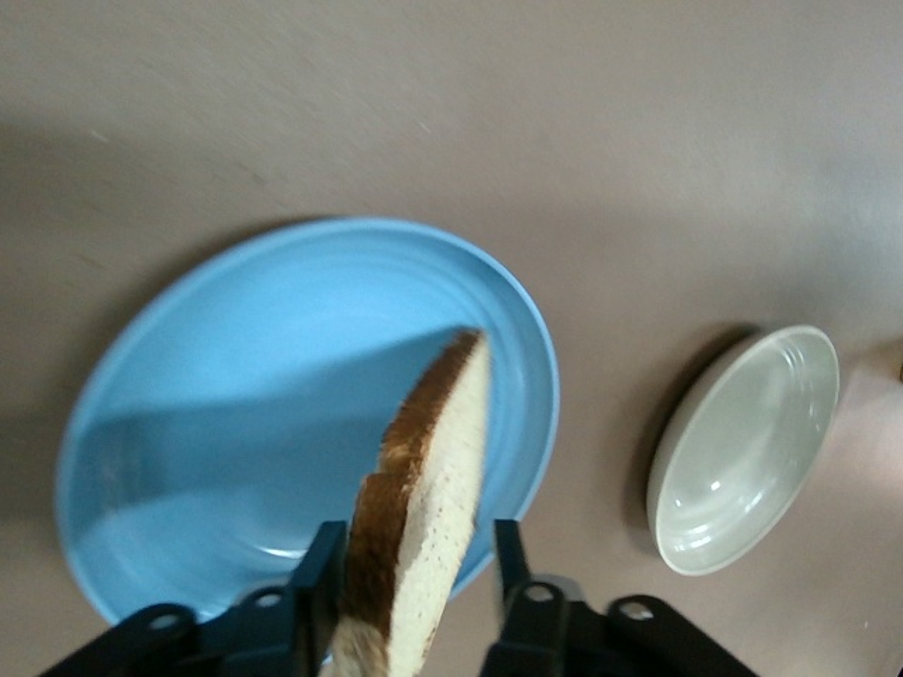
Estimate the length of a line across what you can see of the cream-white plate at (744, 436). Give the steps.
Actual size ~ 19.5 cm
Opposite edges: (668, 565), (811, 328)
Size in the image = sqrt((811 - 668)**2 + (565 - 328)**2) = 277 px
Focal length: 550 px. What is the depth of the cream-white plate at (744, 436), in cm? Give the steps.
Depth = focal length * actual size / size in the image = 550 * 19.5 / 277 = 38.7 cm
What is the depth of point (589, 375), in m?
0.314
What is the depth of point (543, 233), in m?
0.262
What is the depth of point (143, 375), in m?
0.180
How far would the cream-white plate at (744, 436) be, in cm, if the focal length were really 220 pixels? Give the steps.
Depth = focal length * actual size / size in the image = 220 * 19.5 / 277 = 15.5 cm
